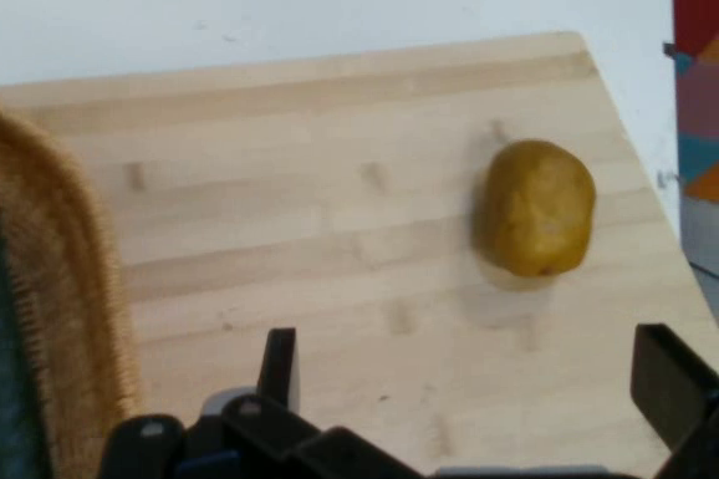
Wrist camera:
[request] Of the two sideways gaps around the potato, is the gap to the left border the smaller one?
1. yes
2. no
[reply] 2
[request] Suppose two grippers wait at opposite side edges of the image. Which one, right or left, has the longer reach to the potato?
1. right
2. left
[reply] 2
